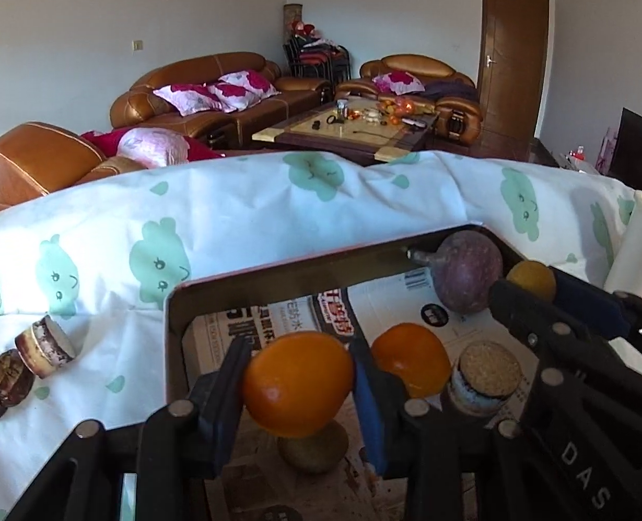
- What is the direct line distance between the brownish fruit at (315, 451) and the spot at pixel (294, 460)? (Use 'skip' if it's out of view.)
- 0.011 meters.
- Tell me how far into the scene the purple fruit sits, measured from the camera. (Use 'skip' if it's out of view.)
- 0.165 meters.
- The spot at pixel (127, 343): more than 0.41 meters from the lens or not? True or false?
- False.
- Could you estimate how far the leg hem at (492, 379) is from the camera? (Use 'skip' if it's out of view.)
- skip
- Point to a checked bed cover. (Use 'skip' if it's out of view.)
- skip
